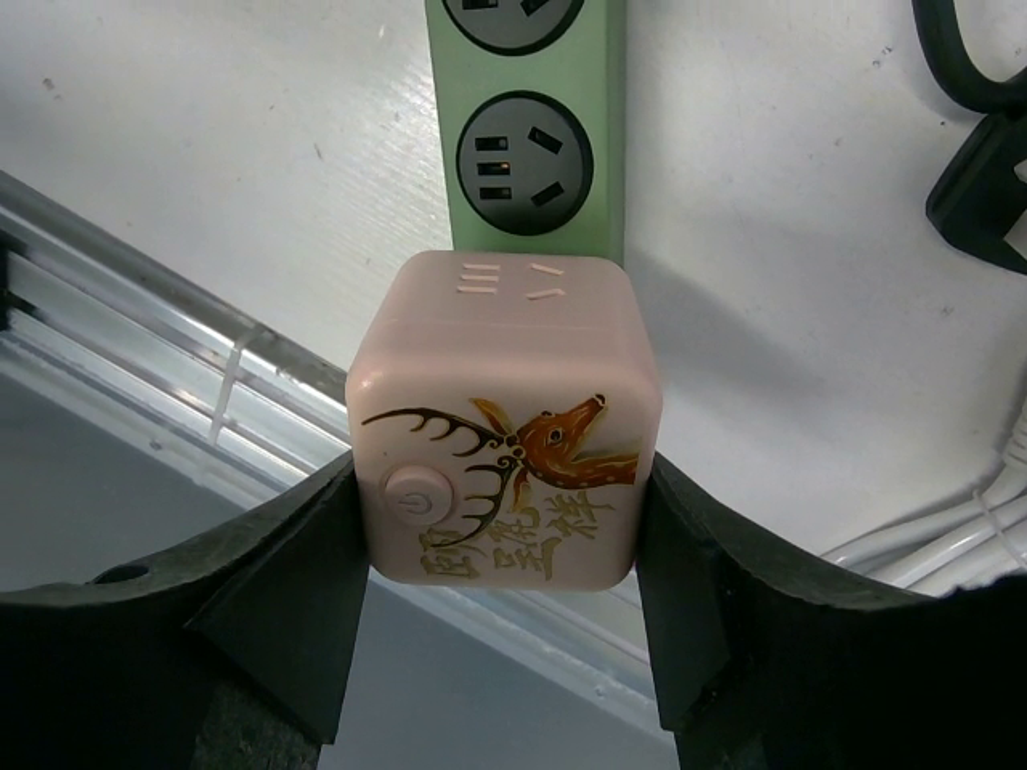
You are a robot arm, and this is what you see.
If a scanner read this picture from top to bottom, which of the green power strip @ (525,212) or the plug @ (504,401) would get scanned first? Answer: the green power strip
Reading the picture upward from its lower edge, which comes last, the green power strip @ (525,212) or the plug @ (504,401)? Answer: the green power strip
